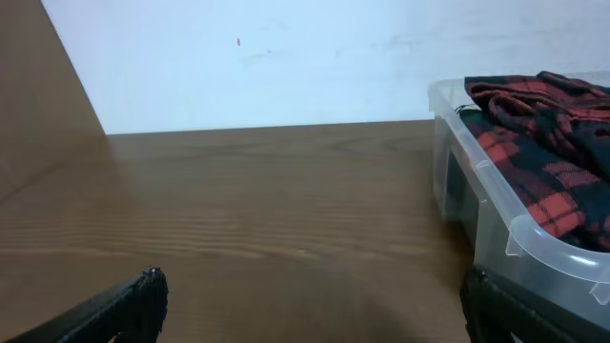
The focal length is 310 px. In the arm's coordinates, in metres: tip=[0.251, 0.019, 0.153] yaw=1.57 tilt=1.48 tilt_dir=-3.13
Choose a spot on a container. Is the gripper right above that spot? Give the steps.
Container: pixel (562, 271)
Where the gripper would land: below the picture
Error right in the picture ≈ 0.111 m
Error up in the picture ≈ 0.030 m
Picture right, in the arm's axes = (cos(yaw), sin(yaw)) = (cos(1.57), sin(1.57)) = (0.001, 1.000)
Picture up, in the arm's axes = (-sin(yaw), cos(yaw)) = (-1.000, 0.001)
Move = error right · picture right + error up · picture up = 0.111 · (0.001, 1.000) + 0.030 · (-1.000, 0.001) = (-0.030, 0.111) m
Target = tip + move = (0.251, 0.019) + (-0.030, 0.111) = (0.221, 0.130) m
Length of the move = √((-0.030)² + 0.111²) = 0.115 m
Lined up (within 0.02 m)? 0.115 ≥ 0.02, so no
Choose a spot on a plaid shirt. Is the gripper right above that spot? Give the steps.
Plaid shirt: pixel (538, 128)
Where the gripper would land: below the picture
Error right in the picture ≈ 0.182 m
Error up in the picture ≈ 0.163 m
Picture right, in the arm's axes = (cos(yaw), sin(yaw)) = (cos(1.57), sin(1.57)) = (0.001, 1.000)
Picture up, in the arm's axes = (-sin(yaw), cos(yaw)) = (-1.000, 0.001)
Move = error right · picture right + error up · picture up = 0.182 · (0.001, 1.000) + 0.163 · (-1.000, 0.001) = (-0.163, 0.182) m
Target = tip + move = (0.251, 0.019) + (-0.163, 0.182) = (0.088, 0.201) m
Length of the move = √((-0.163)² + 0.182²) = 0.244 m
Lined up (within 0.02 m)? 0.244 ≥ 0.02, so no
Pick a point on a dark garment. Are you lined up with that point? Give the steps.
Dark garment: pixel (551, 108)
Where the gripper would land: below the picture
Error right in the picture ≈ 0.204 m
Error up in the picture ≈ 0.186 m
Picture right, in the arm's axes = (cos(yaw), sin(yaw)) = (cos(1.57), sin(1.57)) = (0.001, 1.000)
Picture up, in the arm's axes = (-sin(yaw), cos(yaw)) = (-1.000, 0.001)
Move = error right · picture right + error up · picture up = 0.204 · (0.001, 1.000) + 0.186 · (-1.000, 0.001) = (-0.186, 0.204) m
Target = tip + move = (0.251, 0.019) + (-0.186, 0.204) = (0.065, 0.223) m
Length of the move = √((-0.186)² + 0.204²) = 0.276 m
Lined up (within 0.02 m)? 0.276 ≥ 0.02, so no
